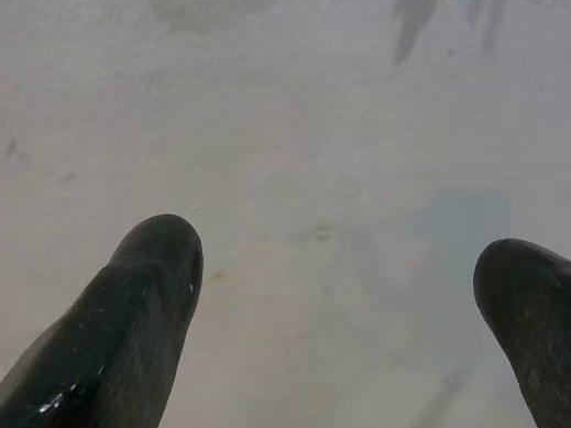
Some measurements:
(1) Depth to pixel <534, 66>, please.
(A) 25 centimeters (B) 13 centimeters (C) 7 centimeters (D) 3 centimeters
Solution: A
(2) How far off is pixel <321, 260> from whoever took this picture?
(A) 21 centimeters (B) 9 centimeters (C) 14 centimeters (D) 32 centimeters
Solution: D
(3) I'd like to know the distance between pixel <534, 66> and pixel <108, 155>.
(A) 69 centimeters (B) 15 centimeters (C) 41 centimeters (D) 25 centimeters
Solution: D
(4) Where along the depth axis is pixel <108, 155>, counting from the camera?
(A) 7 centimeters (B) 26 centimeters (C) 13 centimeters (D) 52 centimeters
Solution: B
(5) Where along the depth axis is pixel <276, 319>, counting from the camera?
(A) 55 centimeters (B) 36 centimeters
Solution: B
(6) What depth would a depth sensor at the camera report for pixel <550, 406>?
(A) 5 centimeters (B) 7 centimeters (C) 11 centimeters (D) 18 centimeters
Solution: B
